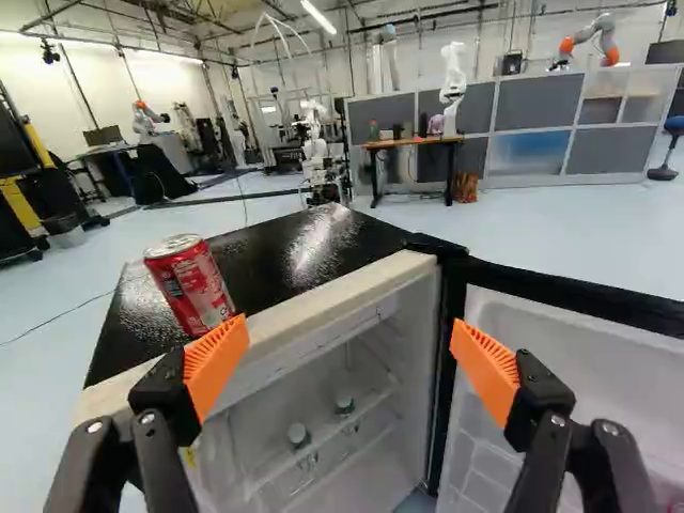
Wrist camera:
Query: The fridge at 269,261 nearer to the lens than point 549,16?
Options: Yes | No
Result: Yes
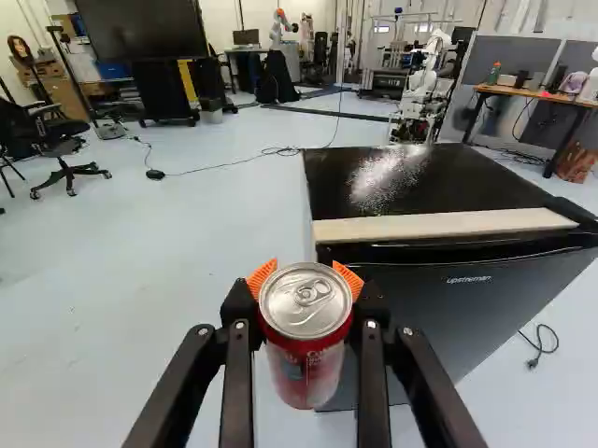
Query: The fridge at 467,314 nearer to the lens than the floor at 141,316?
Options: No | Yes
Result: Yes
